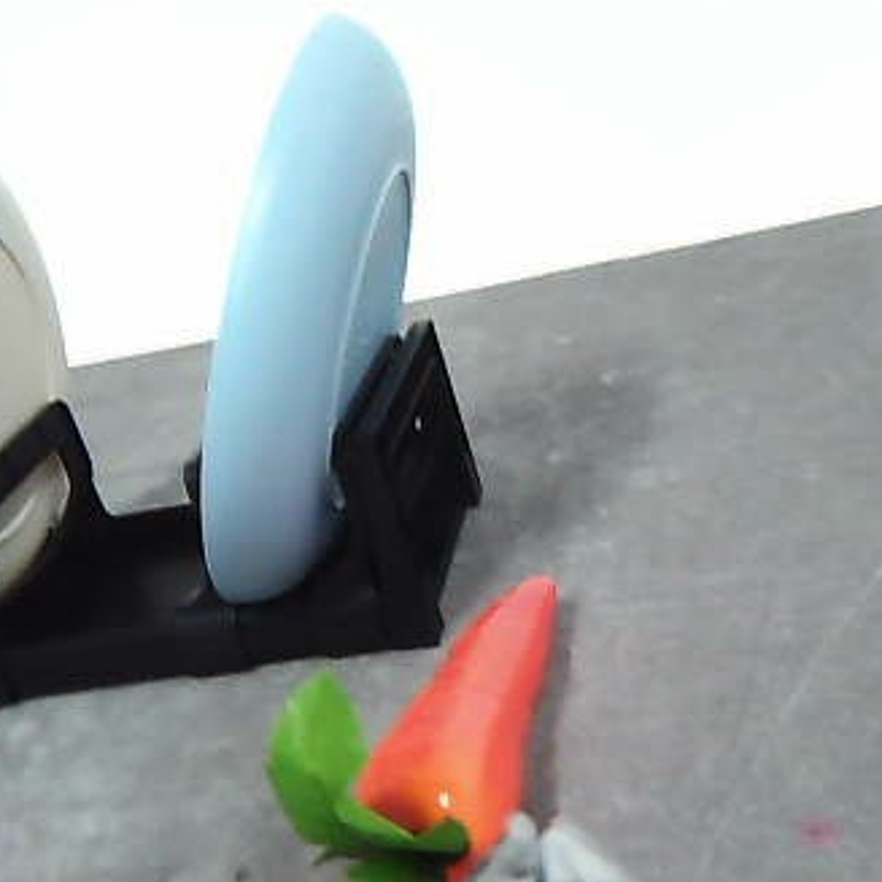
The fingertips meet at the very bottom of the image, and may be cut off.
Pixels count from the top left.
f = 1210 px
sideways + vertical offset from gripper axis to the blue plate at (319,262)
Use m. 0.062m to the left, then 0.043m up
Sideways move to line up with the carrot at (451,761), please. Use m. 0.023m to the left
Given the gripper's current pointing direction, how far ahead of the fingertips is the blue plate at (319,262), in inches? Approx. 9.6in
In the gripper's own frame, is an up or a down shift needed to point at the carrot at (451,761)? Down
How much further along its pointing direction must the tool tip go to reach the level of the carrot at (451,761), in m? Approx. 0.160m
